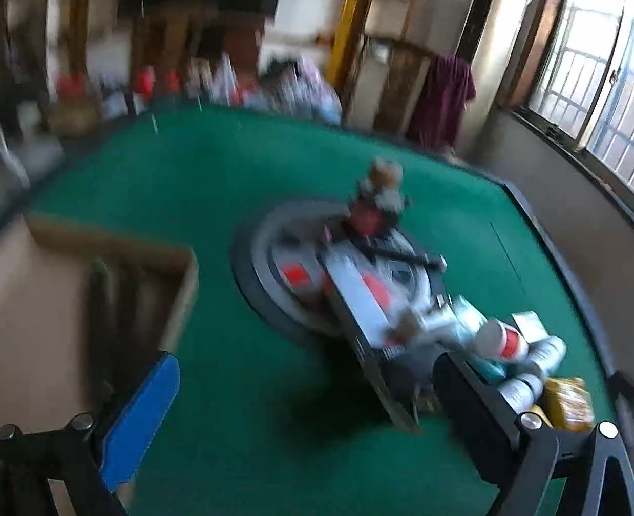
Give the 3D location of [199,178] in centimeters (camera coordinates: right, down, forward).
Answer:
(-15.1, -10.3, 38.0)

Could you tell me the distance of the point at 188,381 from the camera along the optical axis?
0.193 meters

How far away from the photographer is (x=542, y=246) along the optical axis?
1.567 ft

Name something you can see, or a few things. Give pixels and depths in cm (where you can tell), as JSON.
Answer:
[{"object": "open cardboard box", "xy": [51, 307], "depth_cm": 19.1}, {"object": "green table", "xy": [256, 456], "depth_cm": 16.7}, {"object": "yellow packet", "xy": [569, 403]}]

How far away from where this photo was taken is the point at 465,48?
1.418m

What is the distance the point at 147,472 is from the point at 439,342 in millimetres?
216

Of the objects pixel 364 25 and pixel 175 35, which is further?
pixel 364 25

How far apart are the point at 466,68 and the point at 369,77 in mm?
1046

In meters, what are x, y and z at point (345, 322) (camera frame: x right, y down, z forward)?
(0.022, 0.049, 0.239)

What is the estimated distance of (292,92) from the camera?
1.651 metres

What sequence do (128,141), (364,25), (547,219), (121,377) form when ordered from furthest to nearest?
(364,25) → (547,219) → (128,141) → (121,377)

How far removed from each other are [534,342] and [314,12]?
7.355 feet

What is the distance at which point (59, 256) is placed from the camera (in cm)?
22.6

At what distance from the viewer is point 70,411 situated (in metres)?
0.144

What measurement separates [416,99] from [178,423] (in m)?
1.325

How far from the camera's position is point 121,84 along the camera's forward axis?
1885 mm

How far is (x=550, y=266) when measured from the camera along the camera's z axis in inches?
17.07

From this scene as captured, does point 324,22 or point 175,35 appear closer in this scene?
point 175,35
